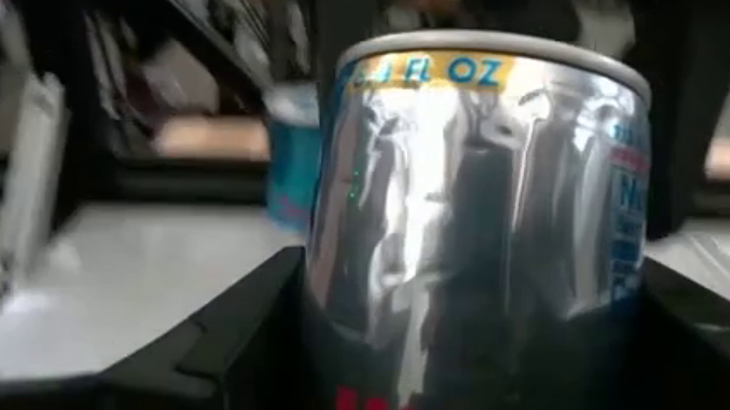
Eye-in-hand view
- How far off is point (273,304) from whoever took this picture?
[a] 16.0 cm
[b] 8.0 cm
- b
- When you look at this photo, can you tell me which of the two, point (36,174) or point (16,376), is positioned farther away from the camera that took it?
[a] point (36,174)
[b] point (16,376)
- a
- What's the range from the camera to point (377,148)?
[a] 3.6 cm
[b] 7.1 cm
- b
- How far does the camera sit from point (399,254)?
[a] 16.2 cm
[b] 10.5 cm
[c] 4.4 cm
[d] 6.8 cm
- d
- At what distance from the camera does point (454,297) appear?
[a] 6.7 cm
[b] 1.7 cm
[c] 3.4 cm
- a
- Does point (450,316) fall at a range of less than 10 cm from the camera?
[a] Yes
[b] No
- a
- From point (273,304), how far is point (36,174)?
[a] 20.5 cm
[b] 38.7 cm
[c] 73.0 cm
- b
